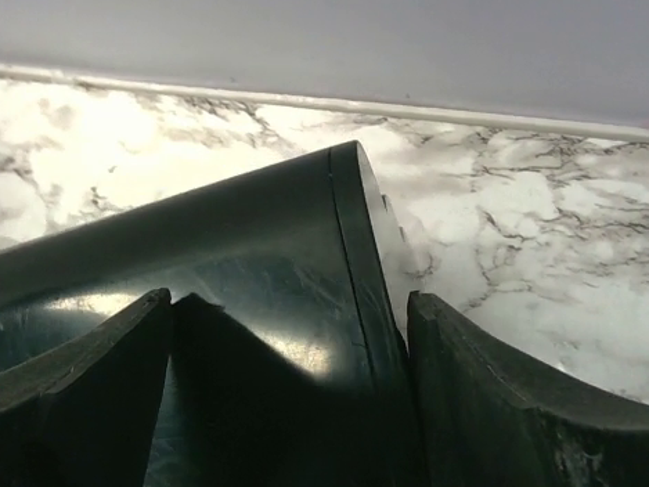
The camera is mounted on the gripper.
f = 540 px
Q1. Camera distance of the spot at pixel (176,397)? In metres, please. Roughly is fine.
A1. Somewhere near 0.14 m.

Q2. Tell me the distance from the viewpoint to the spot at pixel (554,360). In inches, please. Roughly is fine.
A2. Around 12 in.

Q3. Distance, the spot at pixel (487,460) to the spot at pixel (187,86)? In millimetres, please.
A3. Estimated: 365 mm.

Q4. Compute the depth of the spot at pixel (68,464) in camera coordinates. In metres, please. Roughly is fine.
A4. Around 0.08 m.

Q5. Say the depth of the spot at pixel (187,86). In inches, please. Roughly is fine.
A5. Approximately 16 in.

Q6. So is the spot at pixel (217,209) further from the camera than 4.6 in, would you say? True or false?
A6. true

